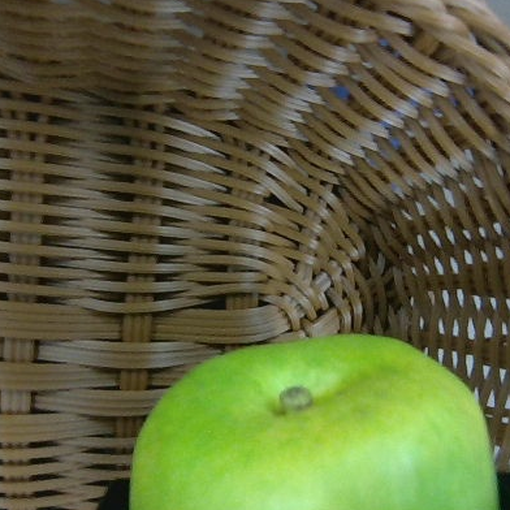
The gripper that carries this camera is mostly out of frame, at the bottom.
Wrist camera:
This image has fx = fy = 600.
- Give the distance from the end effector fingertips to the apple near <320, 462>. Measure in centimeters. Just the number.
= 5
